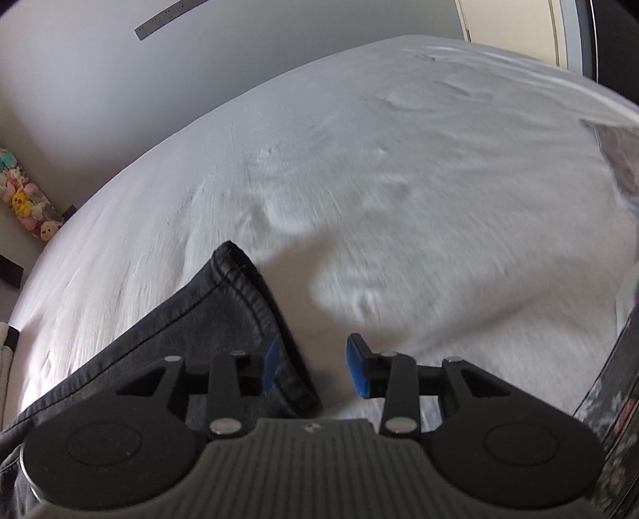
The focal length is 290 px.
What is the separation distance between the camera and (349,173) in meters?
0.32

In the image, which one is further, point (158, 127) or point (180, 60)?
point (158, 127)

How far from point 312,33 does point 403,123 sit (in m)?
1.45

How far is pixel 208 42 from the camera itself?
119.6 cm

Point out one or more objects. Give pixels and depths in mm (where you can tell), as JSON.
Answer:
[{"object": "floral garment", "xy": [611, 407]}, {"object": "grey cloth", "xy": [618, 156]}, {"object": "jeans", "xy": [215, 311], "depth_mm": 241}]

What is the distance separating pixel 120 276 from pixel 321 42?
64.11 inches

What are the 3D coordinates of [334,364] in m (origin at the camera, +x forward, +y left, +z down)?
(0.196, -0.013, 0.065)

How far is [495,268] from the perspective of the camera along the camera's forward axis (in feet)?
0.63

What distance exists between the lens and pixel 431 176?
276 millimetres

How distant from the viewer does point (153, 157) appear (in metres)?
0.74

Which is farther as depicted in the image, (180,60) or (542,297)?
(180,60)

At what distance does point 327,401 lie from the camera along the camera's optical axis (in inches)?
6.85

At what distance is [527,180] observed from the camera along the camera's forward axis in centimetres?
22.7

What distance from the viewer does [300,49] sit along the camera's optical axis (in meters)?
1.34

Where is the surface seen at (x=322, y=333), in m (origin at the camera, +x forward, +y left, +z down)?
(0.214, -0.006, 0.047)

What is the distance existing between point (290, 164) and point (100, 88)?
1705 millimetres

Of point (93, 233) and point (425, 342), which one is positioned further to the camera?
point (93, 233)

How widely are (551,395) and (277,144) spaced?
0.46 meters
